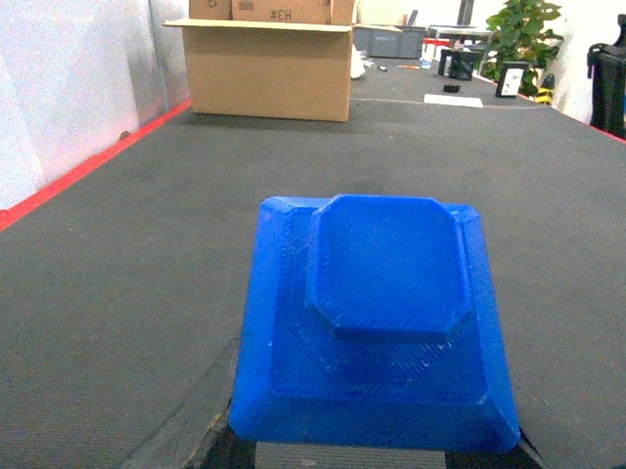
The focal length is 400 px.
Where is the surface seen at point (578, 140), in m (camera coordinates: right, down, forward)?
(0.723, -0.299, 1.114)

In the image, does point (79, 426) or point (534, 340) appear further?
point (534, 340)

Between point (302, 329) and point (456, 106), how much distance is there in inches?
60.98

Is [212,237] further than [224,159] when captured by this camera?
No

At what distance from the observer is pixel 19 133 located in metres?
0.658

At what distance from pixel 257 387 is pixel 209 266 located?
18.34 inches

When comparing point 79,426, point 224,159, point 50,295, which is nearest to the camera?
point 79,426

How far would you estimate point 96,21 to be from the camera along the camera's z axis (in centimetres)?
84.0

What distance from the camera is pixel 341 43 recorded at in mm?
1041

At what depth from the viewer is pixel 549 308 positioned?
458mm

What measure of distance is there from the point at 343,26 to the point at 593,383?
38.46 inches

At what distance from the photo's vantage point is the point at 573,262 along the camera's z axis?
1.801ft

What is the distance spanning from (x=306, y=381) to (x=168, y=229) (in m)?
0.577

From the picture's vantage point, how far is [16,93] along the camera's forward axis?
0.647 metres

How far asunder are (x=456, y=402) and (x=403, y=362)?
0.010 m

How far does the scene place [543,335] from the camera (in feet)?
1.372

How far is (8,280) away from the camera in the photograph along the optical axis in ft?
1.530

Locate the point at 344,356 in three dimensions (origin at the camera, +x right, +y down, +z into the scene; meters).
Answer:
(0.003, 0.018, 0.063)

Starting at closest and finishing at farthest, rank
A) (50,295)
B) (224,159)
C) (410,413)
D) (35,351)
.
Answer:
1. (410,413)
2. (35,351)
3. (50,295)
4. (224,159)

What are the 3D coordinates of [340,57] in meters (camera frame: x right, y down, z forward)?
(0.048, -0.508, 1.060)

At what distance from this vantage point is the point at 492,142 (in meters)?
1.050

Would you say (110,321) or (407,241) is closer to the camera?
(407,241)

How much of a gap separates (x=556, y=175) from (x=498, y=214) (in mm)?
300
